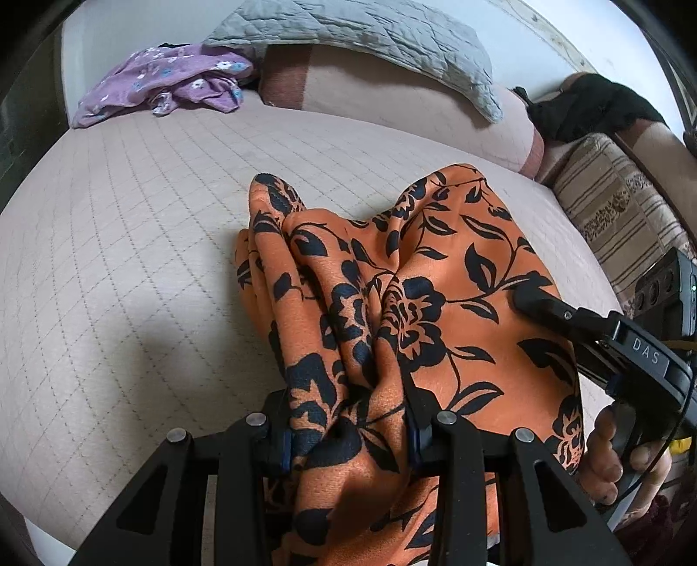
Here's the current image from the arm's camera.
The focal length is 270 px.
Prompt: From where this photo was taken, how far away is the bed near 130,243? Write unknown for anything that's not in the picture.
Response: 19.2 centimeters

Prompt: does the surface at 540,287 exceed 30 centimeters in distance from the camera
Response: no

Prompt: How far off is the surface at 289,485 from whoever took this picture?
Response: 7.1 centimeters

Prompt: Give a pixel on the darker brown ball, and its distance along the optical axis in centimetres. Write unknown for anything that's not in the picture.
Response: unknown

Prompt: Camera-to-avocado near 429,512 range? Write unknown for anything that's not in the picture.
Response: unknown

